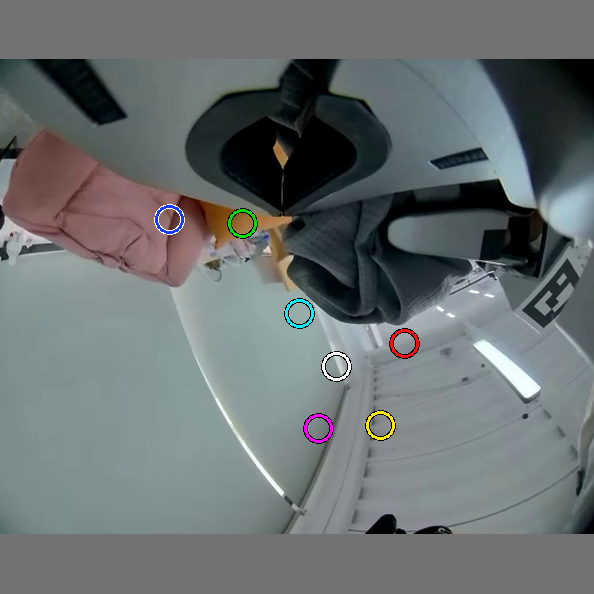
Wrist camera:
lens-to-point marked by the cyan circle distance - 6 feet.
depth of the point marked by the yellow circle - 5 feet.
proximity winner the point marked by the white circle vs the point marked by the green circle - The point marked by the green circle.
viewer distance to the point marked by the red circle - 8 feet.
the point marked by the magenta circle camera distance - 4 feet.
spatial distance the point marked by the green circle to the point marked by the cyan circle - 4 feet.
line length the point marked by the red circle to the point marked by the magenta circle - 7 feet.
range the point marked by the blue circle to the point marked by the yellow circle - 8 feet.
